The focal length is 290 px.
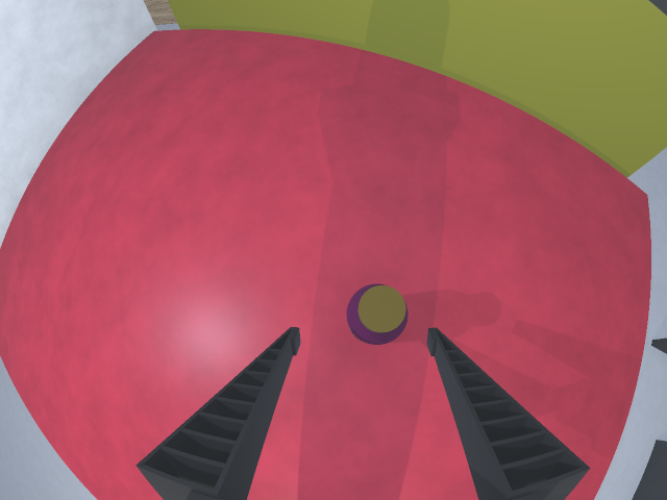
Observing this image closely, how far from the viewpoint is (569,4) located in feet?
0.715

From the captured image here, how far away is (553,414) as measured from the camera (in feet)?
0.786

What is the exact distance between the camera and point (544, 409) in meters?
0.244

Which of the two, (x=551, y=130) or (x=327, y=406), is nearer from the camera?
(x=327, y=406)

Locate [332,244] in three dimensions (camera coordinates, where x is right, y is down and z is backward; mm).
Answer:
(-1, -6, -325)

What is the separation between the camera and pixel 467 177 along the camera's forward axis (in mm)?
341

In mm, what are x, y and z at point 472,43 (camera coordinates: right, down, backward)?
(243, -384, -394)

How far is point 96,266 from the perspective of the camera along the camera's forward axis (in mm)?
341

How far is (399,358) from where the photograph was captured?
0.282m

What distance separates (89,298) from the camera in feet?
1.072

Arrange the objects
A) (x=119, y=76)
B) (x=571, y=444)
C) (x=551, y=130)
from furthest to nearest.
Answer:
(x=119, y=76) → (x=551, y=130) → (x=571, y=444)

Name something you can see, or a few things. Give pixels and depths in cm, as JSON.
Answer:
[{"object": "bottle", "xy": [376, 314], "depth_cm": 17.6}]

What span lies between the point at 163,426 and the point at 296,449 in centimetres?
17.1

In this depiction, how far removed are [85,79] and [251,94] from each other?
542mm

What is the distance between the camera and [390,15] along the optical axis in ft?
1.382

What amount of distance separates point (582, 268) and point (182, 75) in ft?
2.492

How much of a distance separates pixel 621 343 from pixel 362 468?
39.4 cm

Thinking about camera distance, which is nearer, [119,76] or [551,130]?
[551,130]
